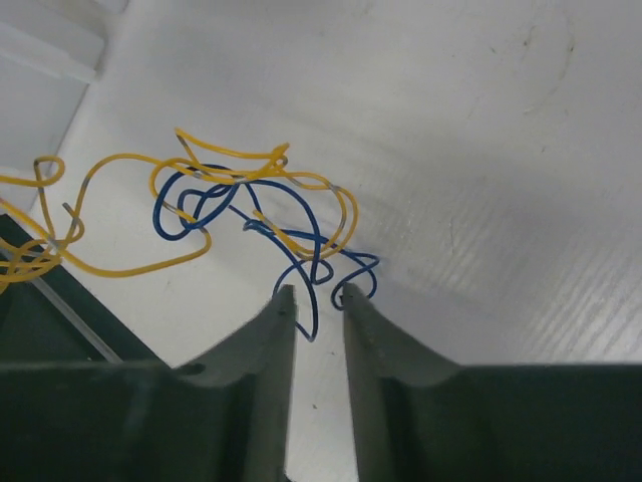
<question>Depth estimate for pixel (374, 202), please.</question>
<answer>18.6 cm</answer>
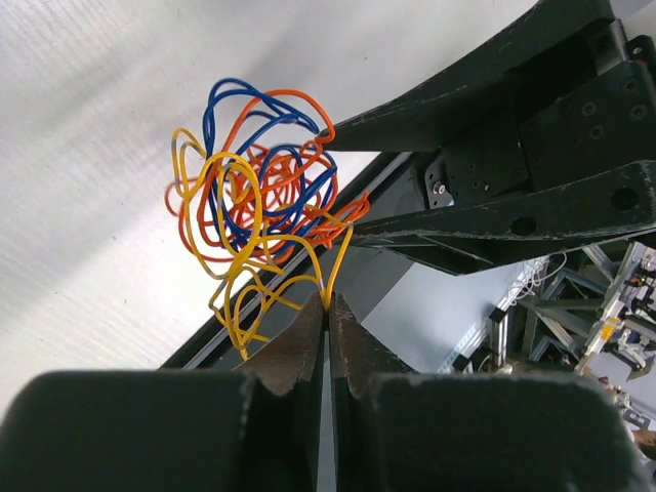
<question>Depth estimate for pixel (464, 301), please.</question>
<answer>67.2 cm</answer>
